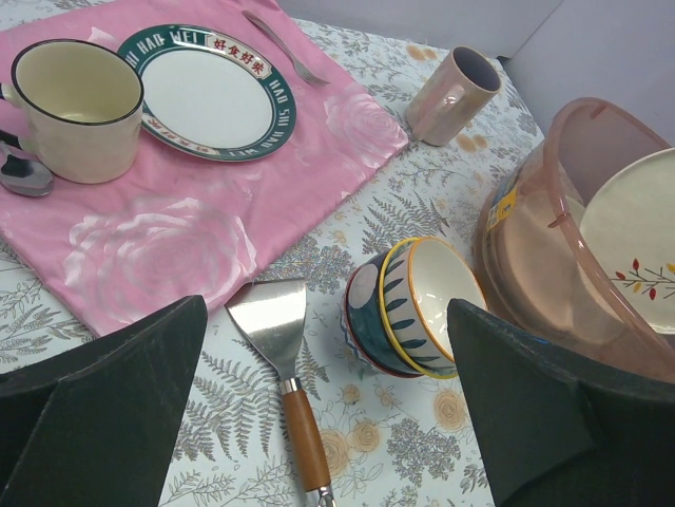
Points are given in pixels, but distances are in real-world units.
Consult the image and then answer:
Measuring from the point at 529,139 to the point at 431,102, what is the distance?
12.20 inches

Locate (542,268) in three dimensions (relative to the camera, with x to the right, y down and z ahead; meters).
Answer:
(0.248, 0.013, 0.477)

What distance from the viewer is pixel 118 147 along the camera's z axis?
349 mm

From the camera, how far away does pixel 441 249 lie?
1.184ft

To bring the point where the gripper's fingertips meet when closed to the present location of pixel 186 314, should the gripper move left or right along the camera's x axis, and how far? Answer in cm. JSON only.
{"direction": "left", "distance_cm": 4.4}

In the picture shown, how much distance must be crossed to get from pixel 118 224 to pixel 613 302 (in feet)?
1.469

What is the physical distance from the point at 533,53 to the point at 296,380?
34.14 inches

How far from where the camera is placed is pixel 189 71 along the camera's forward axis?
47.6cm

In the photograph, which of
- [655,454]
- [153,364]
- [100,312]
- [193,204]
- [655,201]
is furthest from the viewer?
[655,201]

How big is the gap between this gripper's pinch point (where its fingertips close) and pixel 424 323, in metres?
0.167

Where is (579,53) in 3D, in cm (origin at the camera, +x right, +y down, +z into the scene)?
(48.3, -39.3, 78.8)

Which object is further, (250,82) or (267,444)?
(250,82)

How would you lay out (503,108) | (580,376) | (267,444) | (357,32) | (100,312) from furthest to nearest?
(503,108), (357,32), (267,444), (100,312), (580,376)

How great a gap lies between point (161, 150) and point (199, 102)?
83 millimetres

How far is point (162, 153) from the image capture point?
0.416 m

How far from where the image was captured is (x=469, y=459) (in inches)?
16.39

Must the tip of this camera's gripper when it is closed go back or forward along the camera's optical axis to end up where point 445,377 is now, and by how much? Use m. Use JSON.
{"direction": "forward", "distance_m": 0.185}

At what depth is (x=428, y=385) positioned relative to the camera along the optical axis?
435mm

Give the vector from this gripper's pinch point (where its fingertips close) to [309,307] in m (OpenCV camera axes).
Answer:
(-0.018, 0.033, 0.267)

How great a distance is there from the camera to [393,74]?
2.217ft

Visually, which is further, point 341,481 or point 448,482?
point 448,482

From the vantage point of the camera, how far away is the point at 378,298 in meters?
0.329

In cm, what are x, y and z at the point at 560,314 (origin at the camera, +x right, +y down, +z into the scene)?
(26.4, 6.5, 46.8)

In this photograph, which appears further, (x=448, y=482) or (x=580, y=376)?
(x=448, y=482)

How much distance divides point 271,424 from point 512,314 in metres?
0.323

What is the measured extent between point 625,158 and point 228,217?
610mm

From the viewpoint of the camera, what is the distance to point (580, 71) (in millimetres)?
789
